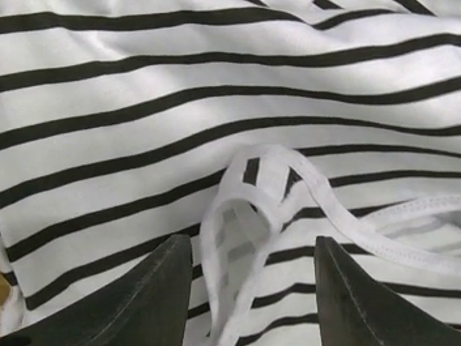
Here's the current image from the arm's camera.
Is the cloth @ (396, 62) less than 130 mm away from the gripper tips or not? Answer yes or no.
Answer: yes
